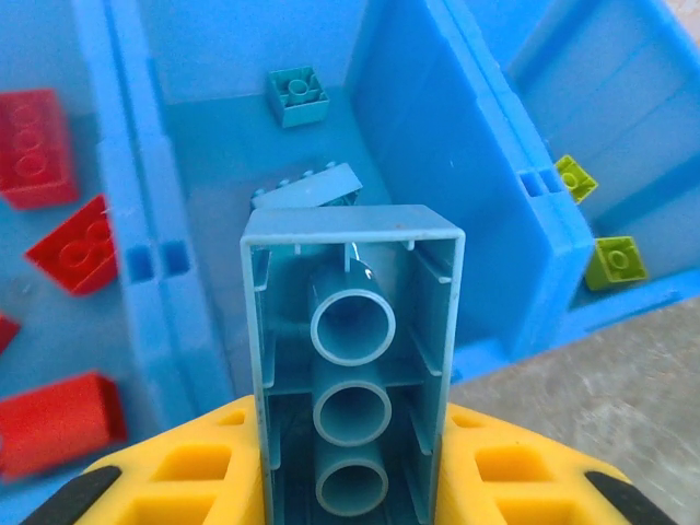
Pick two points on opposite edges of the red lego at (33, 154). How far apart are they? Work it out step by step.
True size ≈ 6.6 cm
Edge pixels: (24, 92), (41, 207)
Apparent size = sqrt((41 - 24)^2 + (207 - 92)^2) = 116 px
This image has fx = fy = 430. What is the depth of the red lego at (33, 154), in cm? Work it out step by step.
Distance = focal length * true size / apparent size = 430 * 6.6 / 116 = 24.5 cm
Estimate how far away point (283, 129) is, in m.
0.295
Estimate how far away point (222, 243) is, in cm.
25.5
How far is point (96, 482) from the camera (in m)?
0.059
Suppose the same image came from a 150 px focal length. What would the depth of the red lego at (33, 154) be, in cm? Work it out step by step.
Distance = focal length * true size / apparent size = 150 * 6.6 / 116 = 8.5 cm
